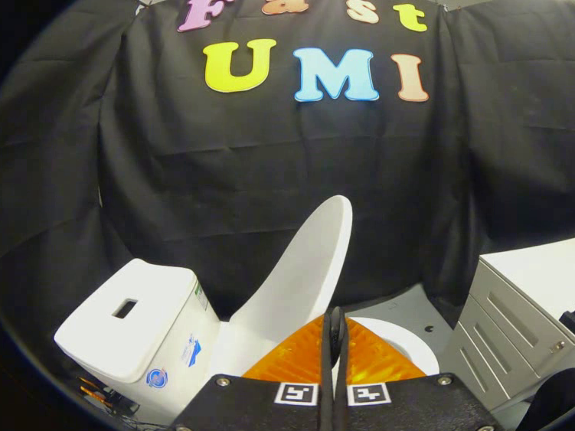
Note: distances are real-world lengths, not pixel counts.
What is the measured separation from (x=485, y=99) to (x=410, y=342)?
118.3cm

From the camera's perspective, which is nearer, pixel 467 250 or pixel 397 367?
pixel 397 367

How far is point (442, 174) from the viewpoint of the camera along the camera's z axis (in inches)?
41.31

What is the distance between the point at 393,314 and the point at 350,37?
5.168 ft

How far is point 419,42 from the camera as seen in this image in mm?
906

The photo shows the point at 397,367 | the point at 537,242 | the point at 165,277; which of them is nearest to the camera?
the point at 397,367

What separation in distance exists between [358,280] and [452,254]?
505 mm

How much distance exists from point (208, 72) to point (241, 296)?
1.178 meters

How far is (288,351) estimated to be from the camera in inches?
3.98

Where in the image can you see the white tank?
(138,324)

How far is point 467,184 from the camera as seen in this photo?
37.92 inches

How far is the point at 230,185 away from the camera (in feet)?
3.267

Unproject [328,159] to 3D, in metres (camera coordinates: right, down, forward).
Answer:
(0.161, -0.264, 0.999)

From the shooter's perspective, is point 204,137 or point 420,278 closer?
point 204,137

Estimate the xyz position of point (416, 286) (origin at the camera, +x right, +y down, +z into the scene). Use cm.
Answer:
(70.6, 46.9, 121.8)

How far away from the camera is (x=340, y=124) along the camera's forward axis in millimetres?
972

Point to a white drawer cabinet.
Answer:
(551, 309)

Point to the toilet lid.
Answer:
[302,275]

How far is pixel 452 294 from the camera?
1.056m

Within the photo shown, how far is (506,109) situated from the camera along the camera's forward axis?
0.659 m
